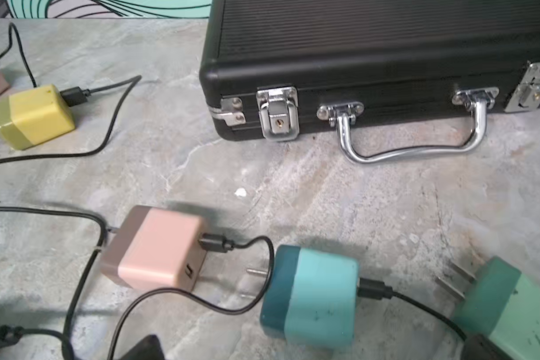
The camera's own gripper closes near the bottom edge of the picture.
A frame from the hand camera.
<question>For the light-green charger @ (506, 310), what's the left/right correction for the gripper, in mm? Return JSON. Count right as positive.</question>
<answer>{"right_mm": 93}</answer>
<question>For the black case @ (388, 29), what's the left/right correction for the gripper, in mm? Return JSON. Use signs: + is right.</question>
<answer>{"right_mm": 60}</answer>
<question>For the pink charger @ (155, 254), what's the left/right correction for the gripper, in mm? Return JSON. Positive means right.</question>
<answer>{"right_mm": -82}</answer>
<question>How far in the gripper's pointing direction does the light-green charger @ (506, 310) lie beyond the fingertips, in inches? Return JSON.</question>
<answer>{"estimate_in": 1.5}</answer>
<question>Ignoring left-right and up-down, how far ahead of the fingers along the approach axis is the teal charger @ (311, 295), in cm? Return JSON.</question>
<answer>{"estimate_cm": 4.3}</answer>
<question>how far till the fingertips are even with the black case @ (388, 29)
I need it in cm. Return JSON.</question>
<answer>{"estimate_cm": 18.5}</answer>
